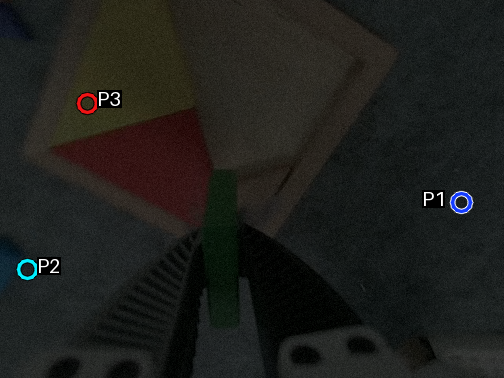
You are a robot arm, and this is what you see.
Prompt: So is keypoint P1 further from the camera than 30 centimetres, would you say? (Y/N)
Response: N

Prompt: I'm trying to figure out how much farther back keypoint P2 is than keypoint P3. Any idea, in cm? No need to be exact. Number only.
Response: 4

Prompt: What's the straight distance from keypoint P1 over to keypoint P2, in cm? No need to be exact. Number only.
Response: 22

